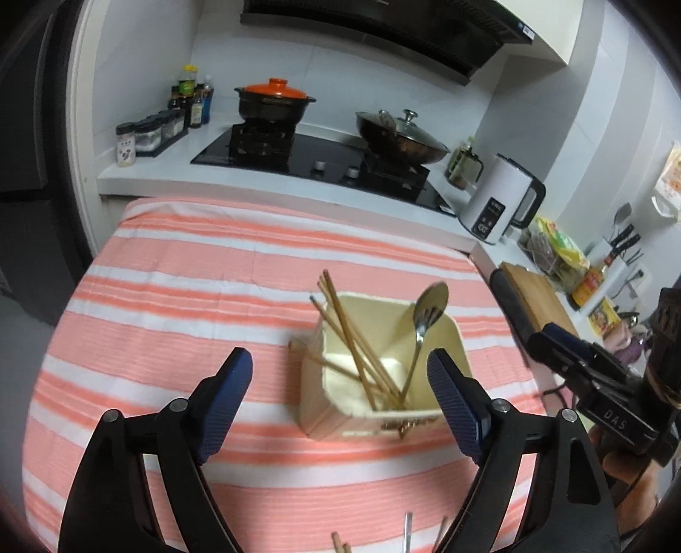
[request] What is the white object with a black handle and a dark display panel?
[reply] An electric kettle.
[request] quick check: pixel column 281, row 391 or the cream square utensil holder near column 341, row 425 closer to cam?
[reply] the cream square utensil holder near column 341, row 425
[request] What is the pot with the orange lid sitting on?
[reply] The pot with the orange lid is on the black stove.
[request] What's the 3D distance the cream square utensil holder near column 341, row 425 to the pink striped cloth near column 170, row 297?
[reply] roughly 0.306 m
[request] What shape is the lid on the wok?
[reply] The lid is round and domed.
